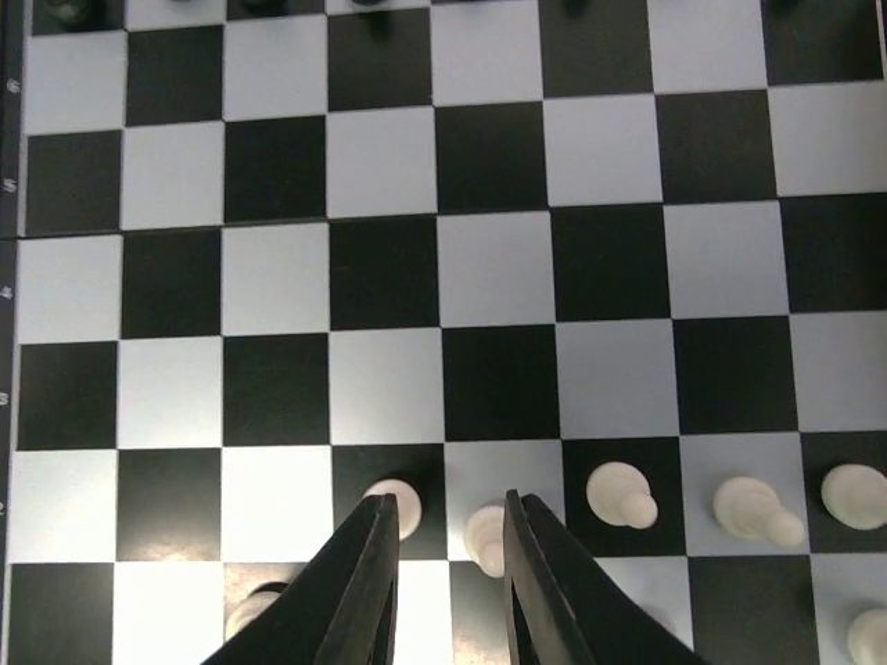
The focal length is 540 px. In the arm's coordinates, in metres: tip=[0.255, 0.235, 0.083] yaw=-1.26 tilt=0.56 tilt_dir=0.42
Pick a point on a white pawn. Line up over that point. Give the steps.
White pawn: pixel (854, 488)
Where the gripper would land: (462, 482)
Gap right in the image ≈ 0.099 m
Gap up in the image ≈ 0.001 m
Image right, in the arm's axes = (cos(yaw), sin(yaw)) = (cos(-1.26), sin(-1.26)) = (0.306, -0.952)
Image up, in the arm's axes = (-sin(yaw), cos(yaw)) = (0.952, 0.306)
Move = gap right × image right + gap up × image up = 0.099 × (0.306, -0.952) + 0.001 × (0.952, 0.306) = (0.031, -0.094) m
New position = tip + move = (0.255, 0.235) + (0.031, -0.094) = (0.286, 0.141) m
Length of the move = √(0.031² + (-0.094)²) = 0.099 m
Lined up already (within 0.02 m)? 0.099 ≥ 0.02, so no
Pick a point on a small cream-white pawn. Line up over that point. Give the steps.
Small cream-white pawn: pixel (481, 536)
Where the gripper would land: (462, 482)
Gap right in the image ≈ 0.005 m
Gap up in the image ≈ -0.013 m
Image right, in the arm's axes = (cos(yaw), sin(yaw)) = (cos(-1.26), sin(-1.26)) = (0.306, -0.952)
Image up, in the arm's axes = (-sin(yaw), cos(yaw)) = (0.952, 0.306)
Move = gap right × image right + gap up × image up = 0.005 × (0.306, -0.952) + (-0.013) × (0.952, 0.306) = (-0.011, -0.009) m
New position = tip + move = (0.255, 0.235) + (-0.011, -0.009) = (0.244, 0.226) m
Length of the move = √((-0.011)² + (-0.009)²) = 0.014 m
Lined up already (within 0.02 m)? 0.014 < 0.02, so yes
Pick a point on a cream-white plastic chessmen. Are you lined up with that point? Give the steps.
Cream-white plastic chessmen: pixel (617, 491)
Where the gripper would land: (462, 482)
Gap right in the image ≈ 0.039 m
Gap up in the image ≈ 0.000 m
Image right, in the arm's axes = (cos(yaw), sin(yaw)) = (cos(-1.26), sin(-1.26)) = (0.306, -0.952)
Image up, in the arm's axes = (-sin(yaw), cos(yaw)) = (0.952, 0.306)
Move = gap right × image right + gap up × image up = 0.039 × (0.306, -0.952) + 0.000 × (0.952, 0.306) = (0.012, -0.037) m
New position = tip + move = (0.255, 0.235) + (0.012, -0.037) = (0.267, 0.198) m
Length of the move = √(0.012² + (-0.037)²) = 0.039 m
Lined up (within 0.02 m)? 0.039 ≥ 0.02, so no
